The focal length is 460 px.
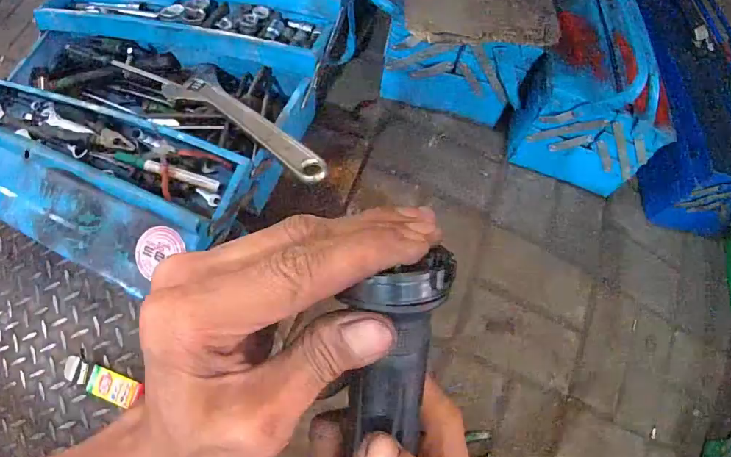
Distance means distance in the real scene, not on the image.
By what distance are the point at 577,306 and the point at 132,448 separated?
67.1 cm

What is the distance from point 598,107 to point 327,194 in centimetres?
41.8

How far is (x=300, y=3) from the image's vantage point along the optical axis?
62.5cm

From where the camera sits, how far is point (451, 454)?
19.6cm

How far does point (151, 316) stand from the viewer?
0.436 ft

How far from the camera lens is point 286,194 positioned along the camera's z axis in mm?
671

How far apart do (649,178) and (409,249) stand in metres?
0.764

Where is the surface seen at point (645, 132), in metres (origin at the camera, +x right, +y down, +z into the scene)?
(0.404, -0.146, 0.548)

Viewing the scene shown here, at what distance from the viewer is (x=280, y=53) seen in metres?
0.607

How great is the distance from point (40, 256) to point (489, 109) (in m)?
0.754

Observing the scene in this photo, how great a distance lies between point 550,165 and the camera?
27.52 inches

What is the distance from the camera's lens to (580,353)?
639mm

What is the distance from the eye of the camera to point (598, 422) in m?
0.604

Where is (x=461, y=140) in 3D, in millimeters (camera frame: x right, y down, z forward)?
(165, -149, 747)

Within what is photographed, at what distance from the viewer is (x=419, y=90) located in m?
0.701

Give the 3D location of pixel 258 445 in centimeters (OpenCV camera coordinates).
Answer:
(-3.4, 7.3, 13.8)
